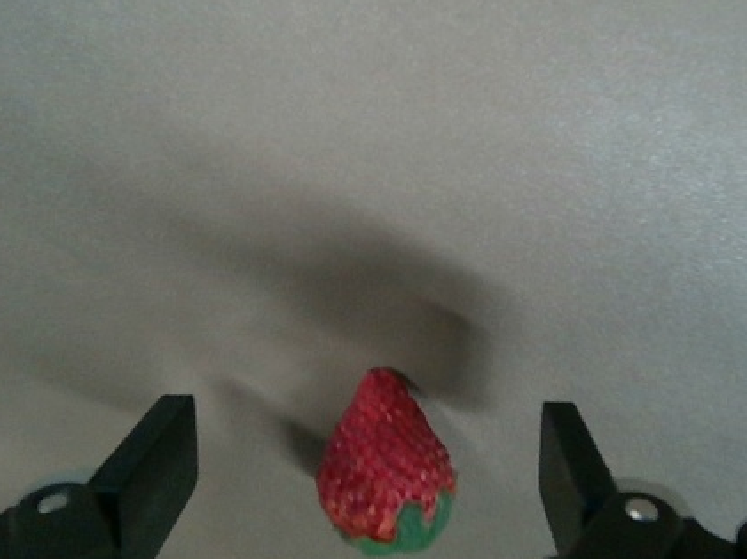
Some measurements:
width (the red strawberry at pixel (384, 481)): 29 mm
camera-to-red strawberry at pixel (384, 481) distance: 147 mm
